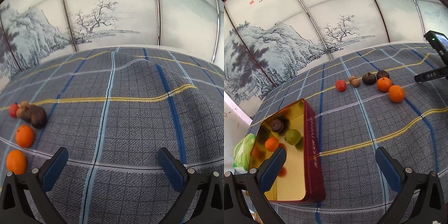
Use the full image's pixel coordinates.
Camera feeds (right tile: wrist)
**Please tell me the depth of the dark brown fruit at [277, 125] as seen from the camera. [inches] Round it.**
Roughly 11 in

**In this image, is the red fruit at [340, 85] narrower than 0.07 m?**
Yes

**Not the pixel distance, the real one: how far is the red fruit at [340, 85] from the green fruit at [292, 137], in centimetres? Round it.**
Roughly 19 cm

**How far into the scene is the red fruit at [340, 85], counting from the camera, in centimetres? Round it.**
Roughly 29 cm

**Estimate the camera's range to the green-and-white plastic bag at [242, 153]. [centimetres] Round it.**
Roughly 21 cm

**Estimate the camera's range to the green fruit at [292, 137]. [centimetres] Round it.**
Roughly 21 cm

